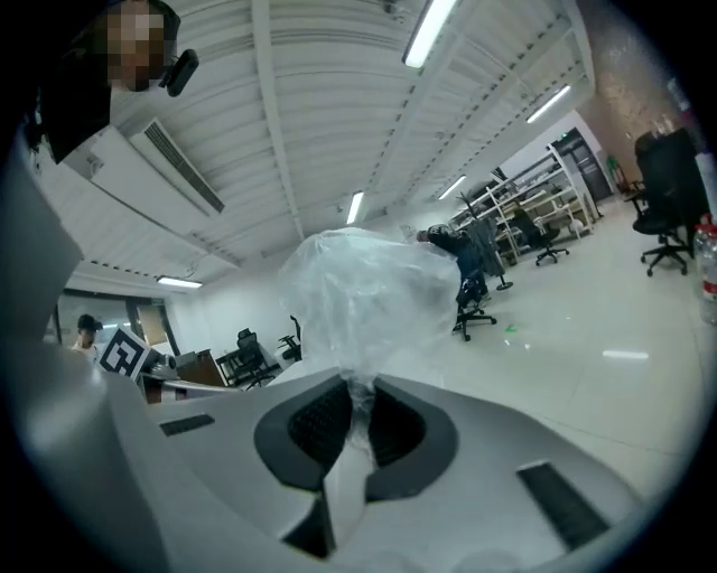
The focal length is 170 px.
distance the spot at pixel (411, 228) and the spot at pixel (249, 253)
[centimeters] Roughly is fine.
~439 centimeters
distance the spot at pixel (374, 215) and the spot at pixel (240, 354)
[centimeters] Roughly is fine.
~486 centimeters
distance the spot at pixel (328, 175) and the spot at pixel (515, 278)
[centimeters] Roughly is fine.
~369 centimeters
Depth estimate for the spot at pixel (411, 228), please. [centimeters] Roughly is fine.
~458 centimeters
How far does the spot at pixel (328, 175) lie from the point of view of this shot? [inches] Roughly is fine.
~98 inches
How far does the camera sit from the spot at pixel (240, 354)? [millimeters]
~2953 millimeters
